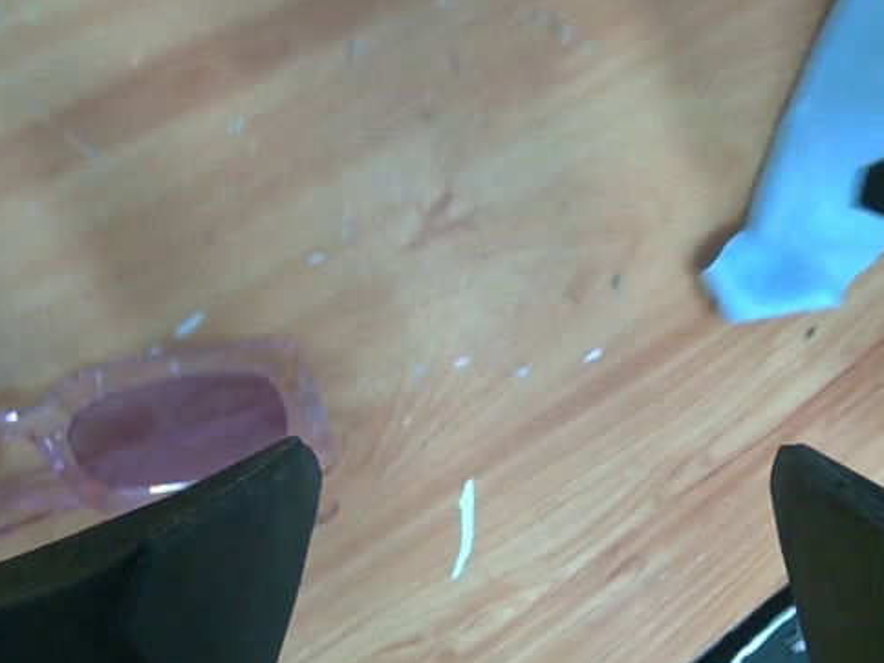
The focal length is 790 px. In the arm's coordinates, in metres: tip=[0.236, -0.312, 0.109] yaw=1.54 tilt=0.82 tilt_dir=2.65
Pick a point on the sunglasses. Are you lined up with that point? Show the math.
Sunglasses: at (32, 449)
Spot straight below the gripper: (402, 367)
Offset right in the image ~ -0.099 m
Offset up in the image ~ -0.016 m
Image right, in the arm's axes = (cos(yaw), sin(yaw)) = (cos(1.54), sin(1.54)) = (0.031, 1.000)
Image up, in the arm's axes = (-sin(yaw), cos(yaw)) = (-1.000, 0.031)
Move = offset right * image right + offset up * image up = -0.099 * (0.031, 1.000) + (-0.016) * (-1.000, 0.031) = (0.013, -0.099) m
New position = tip + move = (0.236, -0.312) + (0.013, -0.099) = (0.249, -0.411) m
Distance to move = sqrt(0.013**2 + (-0.099)**2) = 0.100 m
Lined up (within 0.02 m)? 0.100 >= 0.02, so no
